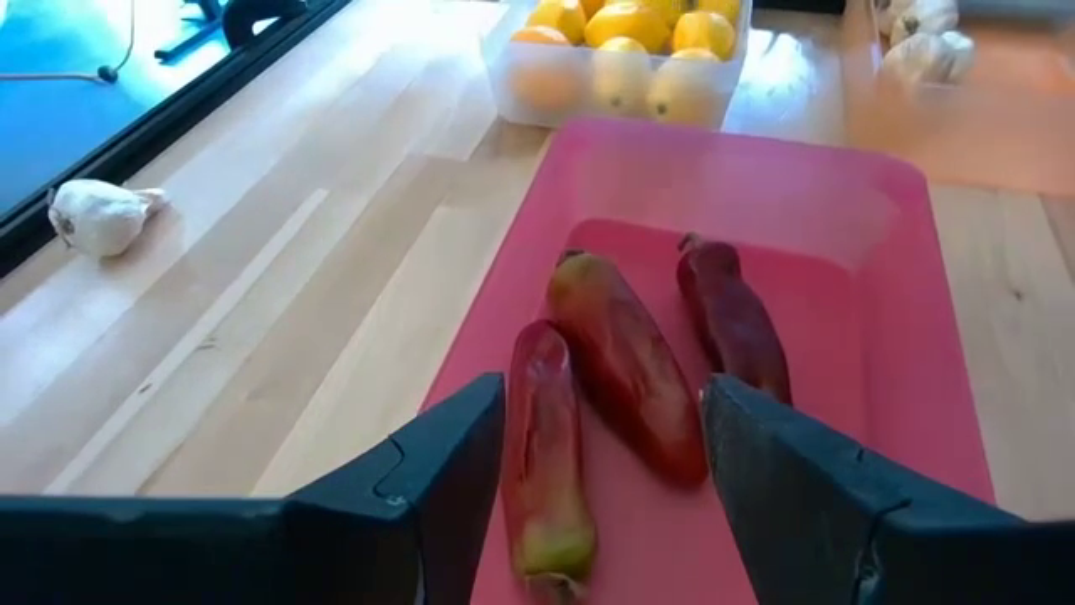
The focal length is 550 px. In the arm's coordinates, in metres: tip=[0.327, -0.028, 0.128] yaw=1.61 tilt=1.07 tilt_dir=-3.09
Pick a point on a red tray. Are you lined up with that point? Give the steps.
Red tray: pixel (818, 209)
Where the gripper would land if it went straight down: (575, 576)
Error right in the image ≈ 0.144 m
Error up in the image ≈ 0.186 m
Image right, in the arm's axes = (cos(yaw), sin(yaw)) = (cos(1.61), sin(1.61)) = (-0.039, 0.999)
Image up, in the arm's axes = (-sin(yaw), cos(yaw)) = (-0.999, -0.039)
Move = error right × image right + error up × image up = 0.144 × (-0.039, 0.999) + 0.186 × (-0.999, -0.039) = (-0.191, 0.137) m
Goal = tip + move = (0.327, -0.028) + (-0.191, 0.137) = (0.136, 0.109) m
Distance to move = √((-0.191)² + 0.137²) = 0.235 m
Lined up (within 0.02 m)? 0.235 ≥ 0.02, so no
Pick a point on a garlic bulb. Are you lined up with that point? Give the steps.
Garlic bulb: pixel (98, 212)
Where the gripper would land if it went straight down: (575, 576)
Error right in the image ≈ -0.280 m
Error up in the image ≈ 0.200 m
Image right, in the arm's axes = (cos(yaw), sin(yaw)) = (cos(1.61), sin(1.61)) = (-0.039, 0.999)
Image up, in the arm's axes = (-sin(yaw), cos(yaw)) = (-0.999, -0.039)
Move = error right × image right + error up × image up = -0.280 × (-0.039, 0.999) + 0.200 × (-0.999, -0.039) = (-0.189, -0.288) m
Goal = tip + move = (0.327, -0.028) + (-0.189, -0.288) = (0.138, -0.316) m
Distance to move = √((-0.189)² + (-0.288)²) = 0.344 m
Lined up (within 0.02 m)? 0.344 ≥ 0.02, so no
